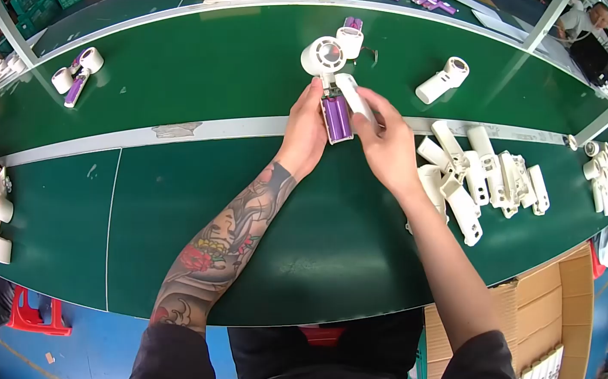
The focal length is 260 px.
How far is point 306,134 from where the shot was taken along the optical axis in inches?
13.78

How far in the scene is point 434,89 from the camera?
480 mm

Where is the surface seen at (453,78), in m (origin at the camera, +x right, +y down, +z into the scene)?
(0.333, -0.244, 0.482)

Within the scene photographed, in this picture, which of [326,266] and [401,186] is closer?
[401,186]

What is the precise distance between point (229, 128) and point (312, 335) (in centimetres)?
59.3

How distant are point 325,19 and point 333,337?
1002 millimetres

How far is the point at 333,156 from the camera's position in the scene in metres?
0.416

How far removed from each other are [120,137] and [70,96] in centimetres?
25.0

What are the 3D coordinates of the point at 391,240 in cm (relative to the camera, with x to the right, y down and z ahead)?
(14.4, 8.4, 41.4)

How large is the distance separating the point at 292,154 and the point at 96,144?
1.269ft

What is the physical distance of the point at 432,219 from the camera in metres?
0.304

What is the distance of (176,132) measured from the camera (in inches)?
16.67

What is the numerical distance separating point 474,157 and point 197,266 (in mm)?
496

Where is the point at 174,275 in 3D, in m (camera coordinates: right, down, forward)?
(-0.155, 0.105, 0.278)

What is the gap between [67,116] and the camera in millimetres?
424

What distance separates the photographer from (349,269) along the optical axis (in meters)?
0.370

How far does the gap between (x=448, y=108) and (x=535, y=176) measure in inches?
26.43

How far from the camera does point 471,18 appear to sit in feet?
2.220

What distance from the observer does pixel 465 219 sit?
0.383m
